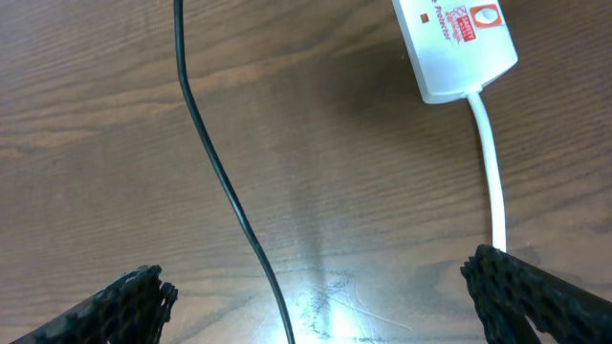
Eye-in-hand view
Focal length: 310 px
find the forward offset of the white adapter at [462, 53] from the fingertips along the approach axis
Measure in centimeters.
Approximately 15.9 centimeters

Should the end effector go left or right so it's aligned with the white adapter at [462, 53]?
Right

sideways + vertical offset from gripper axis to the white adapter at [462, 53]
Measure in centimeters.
Right 11.0 centimeters, then up 5.7 centimeters

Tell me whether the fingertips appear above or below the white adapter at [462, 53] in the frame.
Below

